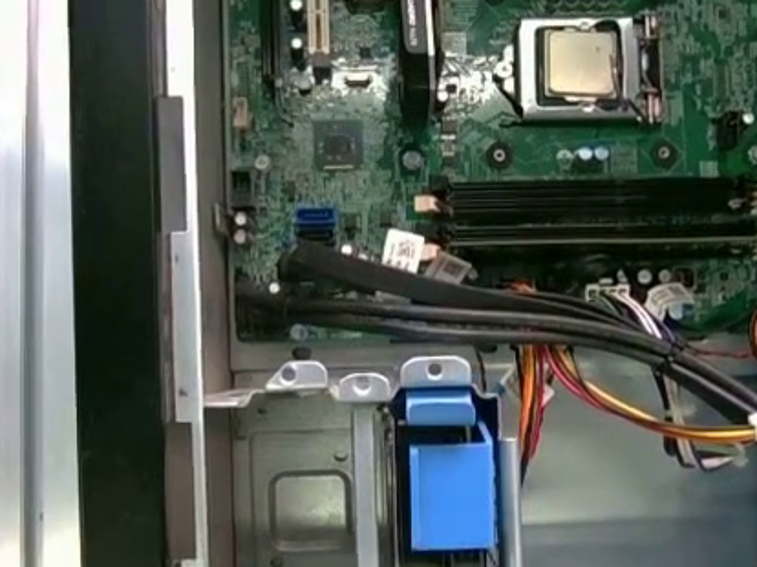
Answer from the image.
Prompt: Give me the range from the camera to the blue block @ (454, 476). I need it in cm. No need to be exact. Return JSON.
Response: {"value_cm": 18}

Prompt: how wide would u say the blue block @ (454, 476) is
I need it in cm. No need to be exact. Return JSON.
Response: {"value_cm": 2}

